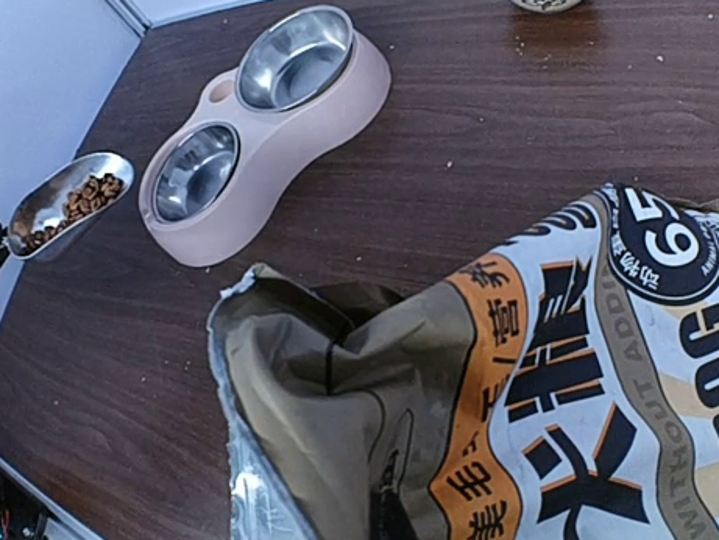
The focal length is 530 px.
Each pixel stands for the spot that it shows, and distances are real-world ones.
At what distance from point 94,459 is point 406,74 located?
0.507m

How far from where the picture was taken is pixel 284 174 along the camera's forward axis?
19.73 inches

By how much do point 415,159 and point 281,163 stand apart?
0.129m

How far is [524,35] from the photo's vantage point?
0.475 m

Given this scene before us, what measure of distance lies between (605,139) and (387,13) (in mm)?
310

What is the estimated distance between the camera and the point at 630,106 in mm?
397

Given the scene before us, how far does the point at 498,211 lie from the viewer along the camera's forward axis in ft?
1.348

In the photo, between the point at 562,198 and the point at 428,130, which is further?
the point at 428,130

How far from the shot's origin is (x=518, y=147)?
42.7cm

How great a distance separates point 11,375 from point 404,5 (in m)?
0.674

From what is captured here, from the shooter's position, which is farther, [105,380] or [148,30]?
[148,30]

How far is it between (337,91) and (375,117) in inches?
2.00

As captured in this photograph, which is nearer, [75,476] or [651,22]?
[651,22]

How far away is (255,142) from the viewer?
1.578 feet

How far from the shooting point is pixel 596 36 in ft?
1.442

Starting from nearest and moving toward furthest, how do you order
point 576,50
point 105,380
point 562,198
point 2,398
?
point 562,198, point 576,50, point 105,380, point 2,398

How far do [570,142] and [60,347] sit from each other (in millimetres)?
585

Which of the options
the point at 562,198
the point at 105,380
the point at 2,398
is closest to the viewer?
the point at 562,198

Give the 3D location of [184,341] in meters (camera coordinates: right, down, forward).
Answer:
(-0.165, 0.069, 0.482)

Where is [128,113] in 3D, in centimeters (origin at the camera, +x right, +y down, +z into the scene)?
(-34.1, -22.6, 70.4)

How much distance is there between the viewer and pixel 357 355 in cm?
8.3

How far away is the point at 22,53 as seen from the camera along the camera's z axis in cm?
65.3

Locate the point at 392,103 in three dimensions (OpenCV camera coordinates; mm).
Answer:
(32, -163, 502)
